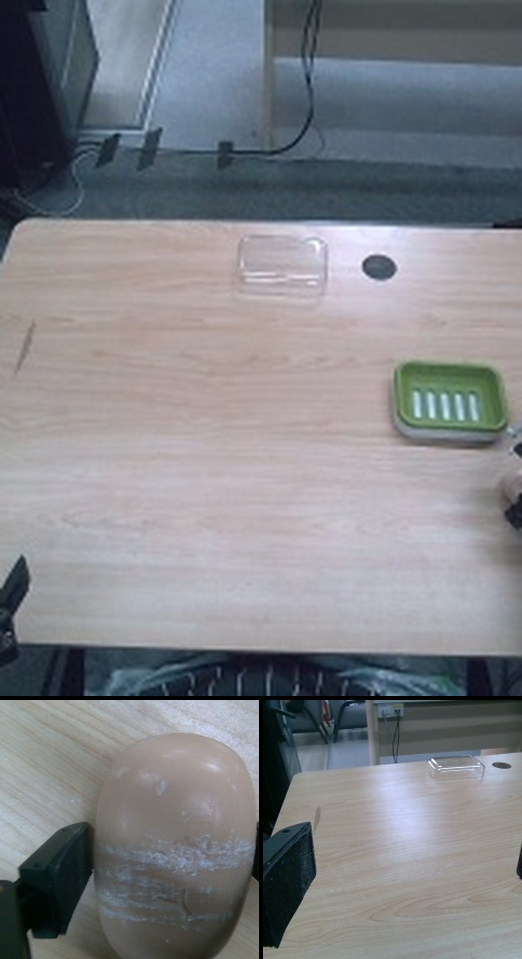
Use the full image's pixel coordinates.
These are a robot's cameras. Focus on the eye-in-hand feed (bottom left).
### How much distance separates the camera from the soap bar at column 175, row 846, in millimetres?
71 mm

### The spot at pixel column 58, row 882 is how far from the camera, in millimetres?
65 mm

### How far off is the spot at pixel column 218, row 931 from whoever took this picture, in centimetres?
7.6 cm

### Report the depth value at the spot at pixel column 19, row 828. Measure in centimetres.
10.3 cm

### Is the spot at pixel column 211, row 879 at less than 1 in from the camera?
Nope

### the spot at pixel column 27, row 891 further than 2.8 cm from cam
Yep

